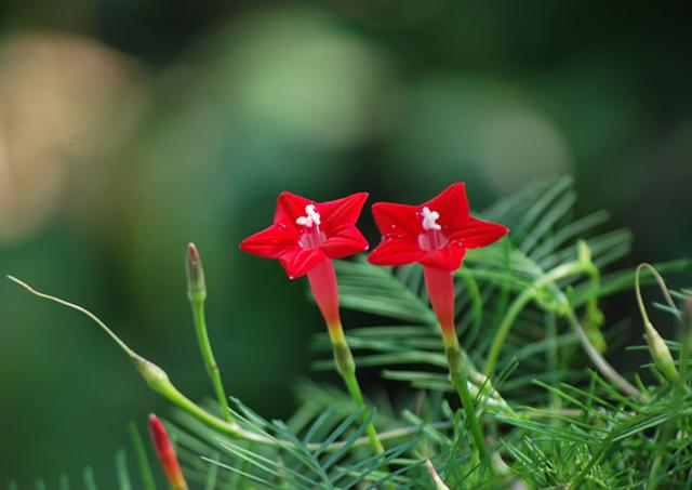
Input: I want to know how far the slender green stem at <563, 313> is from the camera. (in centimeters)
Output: 26.3 centimeters.
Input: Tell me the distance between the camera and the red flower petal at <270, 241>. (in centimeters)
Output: 22.8 centimeters.
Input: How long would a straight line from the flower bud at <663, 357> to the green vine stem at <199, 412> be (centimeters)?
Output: 6.9 centimeters.
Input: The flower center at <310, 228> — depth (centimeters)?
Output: 23.5 centimeters.
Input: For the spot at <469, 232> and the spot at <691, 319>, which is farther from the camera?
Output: The spot at <469, 232>.
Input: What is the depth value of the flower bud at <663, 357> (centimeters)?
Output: 20.6 centimeters.
